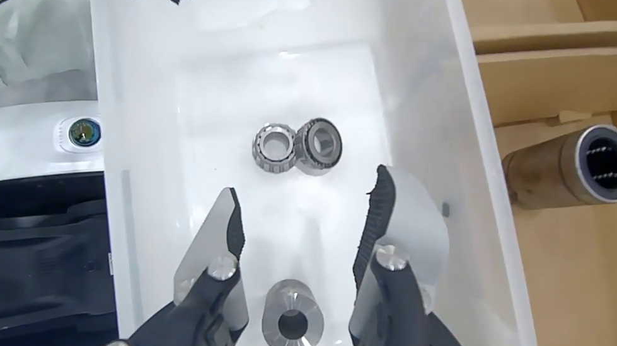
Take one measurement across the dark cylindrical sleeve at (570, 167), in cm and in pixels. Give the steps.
True size ≈ 4.7 cm
Edge pixels: (563, 135), (580, 205)
Apparent size = √((580 - 563)² + (205 - 135)²) = 72 px
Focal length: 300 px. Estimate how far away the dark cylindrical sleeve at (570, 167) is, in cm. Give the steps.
Distance from the camera = focal length × true size / apparent size = 300 × 4.7 / 72 = 19.6 cm
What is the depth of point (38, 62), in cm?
44.9
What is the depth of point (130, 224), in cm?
14.2
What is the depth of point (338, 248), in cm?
23.5
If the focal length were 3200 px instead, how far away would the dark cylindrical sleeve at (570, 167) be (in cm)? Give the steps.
Distance from the camera = focal length × true size / apparent size = 3200 × 4.7 / 72 = 208.9 cm
